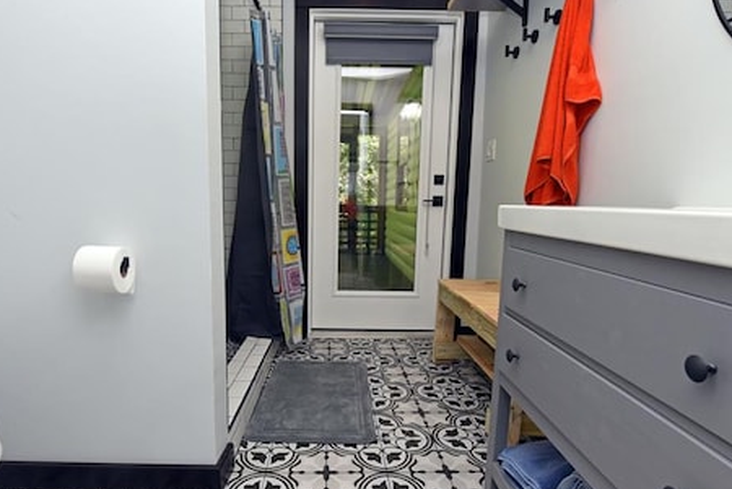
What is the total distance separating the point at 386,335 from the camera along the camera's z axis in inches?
110

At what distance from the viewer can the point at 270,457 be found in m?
1.44

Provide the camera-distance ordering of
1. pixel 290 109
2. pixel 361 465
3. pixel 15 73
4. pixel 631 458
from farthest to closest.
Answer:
pixel 290 109 > pixel 361 465 > pixel 15 73 > pixel 631 458

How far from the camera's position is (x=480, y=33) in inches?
103

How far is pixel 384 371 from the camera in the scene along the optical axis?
2219mm

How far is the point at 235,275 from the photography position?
2.41m

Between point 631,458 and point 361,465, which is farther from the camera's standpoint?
point 361,465

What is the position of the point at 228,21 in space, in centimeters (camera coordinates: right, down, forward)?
(-65, -104, 212)

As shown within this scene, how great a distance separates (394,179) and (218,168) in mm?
1621

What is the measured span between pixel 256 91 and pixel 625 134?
154 cm

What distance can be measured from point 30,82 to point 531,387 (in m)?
1.41

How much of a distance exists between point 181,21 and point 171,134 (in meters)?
0.27

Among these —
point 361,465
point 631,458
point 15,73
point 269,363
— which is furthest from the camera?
point 269,363

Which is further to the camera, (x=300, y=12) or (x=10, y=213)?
(x=300, y=12)

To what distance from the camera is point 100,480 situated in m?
1.21

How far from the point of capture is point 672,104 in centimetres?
124

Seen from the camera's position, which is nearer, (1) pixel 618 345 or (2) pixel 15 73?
(1) pixel 618 345

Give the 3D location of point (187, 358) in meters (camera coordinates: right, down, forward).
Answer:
(-0.49, 0.32, 1.19)

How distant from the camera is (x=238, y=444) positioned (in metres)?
1.48

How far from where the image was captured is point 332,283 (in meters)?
2.77

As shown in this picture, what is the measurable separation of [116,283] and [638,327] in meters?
1.09

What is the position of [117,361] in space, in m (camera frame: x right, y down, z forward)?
(-0.69, 0.32, 1.18)

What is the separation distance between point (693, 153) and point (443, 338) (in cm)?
142
